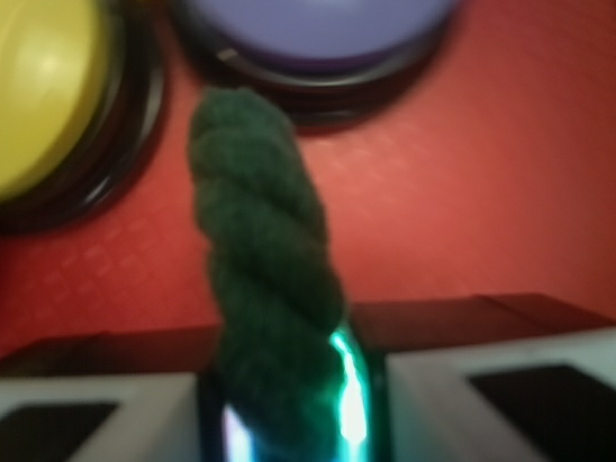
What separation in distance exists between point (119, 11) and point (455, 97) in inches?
3.87

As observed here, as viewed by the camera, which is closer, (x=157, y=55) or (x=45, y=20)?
(x=45, y=20)

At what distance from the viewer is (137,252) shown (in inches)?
4.24

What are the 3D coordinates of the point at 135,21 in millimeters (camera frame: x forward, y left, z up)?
(94, 47, 57)

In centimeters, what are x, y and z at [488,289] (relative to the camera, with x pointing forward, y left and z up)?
(11.4, -5.5, -1.8)

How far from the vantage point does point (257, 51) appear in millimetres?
81

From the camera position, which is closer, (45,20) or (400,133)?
(45,20)

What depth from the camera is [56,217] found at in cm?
9.7

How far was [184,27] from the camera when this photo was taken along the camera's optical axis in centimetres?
9.1

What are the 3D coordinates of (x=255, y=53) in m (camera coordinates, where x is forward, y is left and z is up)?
(0.082, 0.012, 0.040)

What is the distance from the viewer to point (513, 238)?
114 millimetres

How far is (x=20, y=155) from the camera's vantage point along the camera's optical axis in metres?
0.077

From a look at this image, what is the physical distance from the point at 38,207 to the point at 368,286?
93mm

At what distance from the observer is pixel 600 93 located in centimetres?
11.6

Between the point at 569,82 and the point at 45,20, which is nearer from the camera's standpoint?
the point at 45,20

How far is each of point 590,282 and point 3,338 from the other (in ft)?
0.612

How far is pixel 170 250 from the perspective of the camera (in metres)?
0.109

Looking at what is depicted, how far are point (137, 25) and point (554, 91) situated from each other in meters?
0.127

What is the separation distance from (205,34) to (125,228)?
0.195 feet

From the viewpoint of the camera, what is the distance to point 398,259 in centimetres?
11.1

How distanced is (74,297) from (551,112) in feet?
0.519
